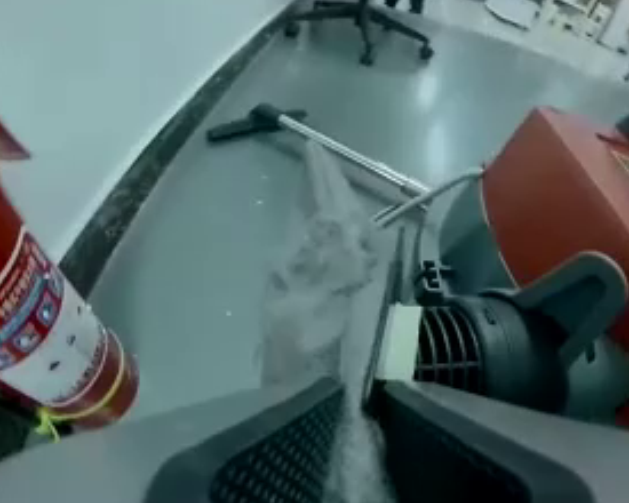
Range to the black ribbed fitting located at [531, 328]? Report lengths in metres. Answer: 0.125
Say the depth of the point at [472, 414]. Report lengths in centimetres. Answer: 7.5
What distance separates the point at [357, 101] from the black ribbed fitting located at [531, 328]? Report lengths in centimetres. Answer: 104.5
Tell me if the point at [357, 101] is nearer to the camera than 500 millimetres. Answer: No
